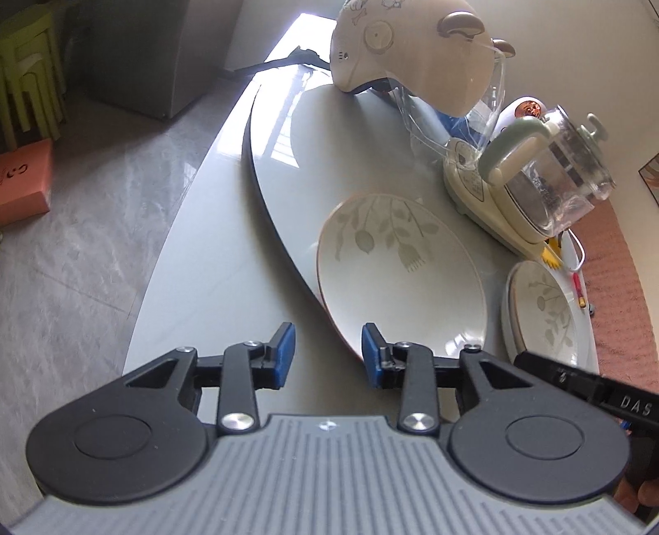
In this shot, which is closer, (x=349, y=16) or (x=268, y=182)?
(x=268, y=182)

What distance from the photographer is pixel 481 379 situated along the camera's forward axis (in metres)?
0.076

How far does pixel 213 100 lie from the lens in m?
1.440

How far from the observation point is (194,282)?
0.239 meters

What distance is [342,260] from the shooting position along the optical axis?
0.892 ft

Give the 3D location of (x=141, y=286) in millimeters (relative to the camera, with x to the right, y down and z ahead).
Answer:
(-641, 82, 920)

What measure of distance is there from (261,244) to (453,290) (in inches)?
7.81

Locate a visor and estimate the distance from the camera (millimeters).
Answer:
(432, 123), 525 millimeters

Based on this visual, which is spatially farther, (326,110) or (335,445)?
(326,110)

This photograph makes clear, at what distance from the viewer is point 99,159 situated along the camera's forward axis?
3.338 feet

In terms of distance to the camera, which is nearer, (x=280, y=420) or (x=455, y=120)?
(x=280, y=420)

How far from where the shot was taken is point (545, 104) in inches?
52.41

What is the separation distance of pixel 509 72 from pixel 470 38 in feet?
4.852

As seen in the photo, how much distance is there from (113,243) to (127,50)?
83.1 cm

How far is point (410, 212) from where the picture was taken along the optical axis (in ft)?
1.036

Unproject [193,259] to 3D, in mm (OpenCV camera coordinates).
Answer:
(-116, -2, 248)

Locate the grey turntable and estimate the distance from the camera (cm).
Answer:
(288,136), 33.3 cm

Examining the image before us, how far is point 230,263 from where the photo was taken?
0.857 ft

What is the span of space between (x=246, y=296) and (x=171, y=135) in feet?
4.373

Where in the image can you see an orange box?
(25,180)
